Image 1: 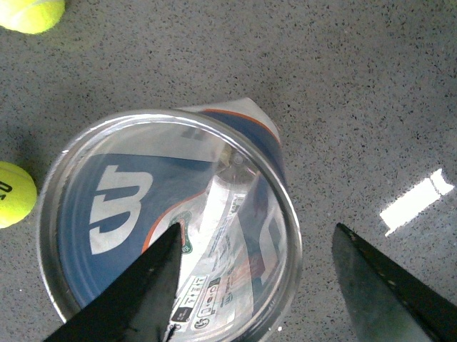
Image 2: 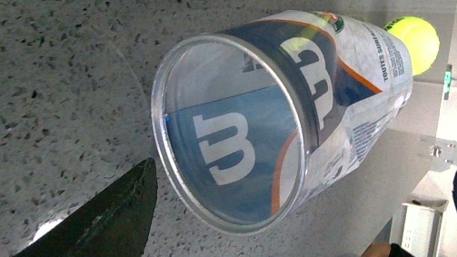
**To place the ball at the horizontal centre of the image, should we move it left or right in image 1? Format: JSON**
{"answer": "right"}

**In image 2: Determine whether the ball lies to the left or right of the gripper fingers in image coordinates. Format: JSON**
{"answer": "right"}

